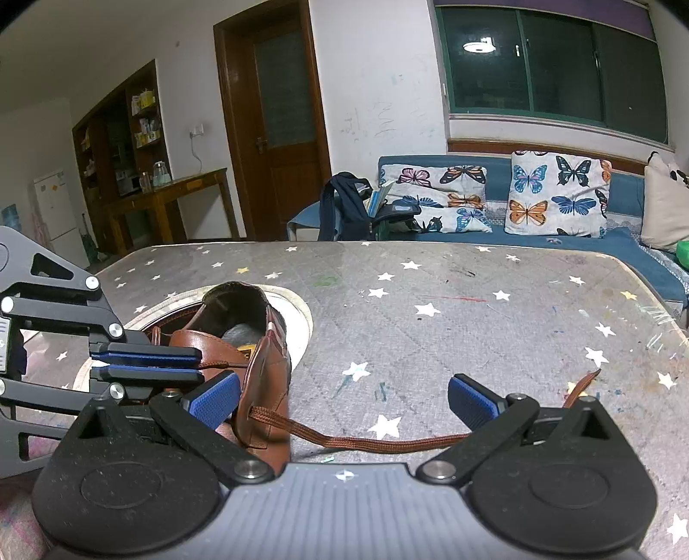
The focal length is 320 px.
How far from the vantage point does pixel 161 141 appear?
241.0cm

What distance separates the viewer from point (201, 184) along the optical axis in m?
2.128

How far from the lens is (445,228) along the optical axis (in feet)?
4.909

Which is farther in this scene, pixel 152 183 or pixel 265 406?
pixel 152 183

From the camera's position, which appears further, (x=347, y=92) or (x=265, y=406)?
(x=347, y=92)

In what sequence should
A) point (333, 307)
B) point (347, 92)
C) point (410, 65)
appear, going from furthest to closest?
point (347, 92), point (410, 65), point (333, 307)

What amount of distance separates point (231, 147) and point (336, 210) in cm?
149.2

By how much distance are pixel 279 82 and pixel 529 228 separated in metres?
2.084

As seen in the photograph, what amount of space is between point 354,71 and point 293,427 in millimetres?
2111

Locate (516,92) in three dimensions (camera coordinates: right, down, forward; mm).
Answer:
(1314, -1575, 1811)

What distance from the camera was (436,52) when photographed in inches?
56.42

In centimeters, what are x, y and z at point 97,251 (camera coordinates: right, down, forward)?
(-332.4, -62.9, 332.6)

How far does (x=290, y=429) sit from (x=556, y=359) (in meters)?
0.239

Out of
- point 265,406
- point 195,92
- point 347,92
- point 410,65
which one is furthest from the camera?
point 195,92

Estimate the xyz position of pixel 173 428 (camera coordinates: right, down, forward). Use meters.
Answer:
(-0.044, 0.033, 0.068)

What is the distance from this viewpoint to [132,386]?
126mm

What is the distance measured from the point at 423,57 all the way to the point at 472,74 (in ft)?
2.283

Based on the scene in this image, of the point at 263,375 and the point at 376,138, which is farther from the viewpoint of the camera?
the point at 376,138

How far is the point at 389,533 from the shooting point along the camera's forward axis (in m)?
0.040

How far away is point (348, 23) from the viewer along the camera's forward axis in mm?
1471

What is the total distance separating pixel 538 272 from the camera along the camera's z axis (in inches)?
15.50

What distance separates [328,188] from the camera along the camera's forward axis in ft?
4.345

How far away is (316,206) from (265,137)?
4.534 ft
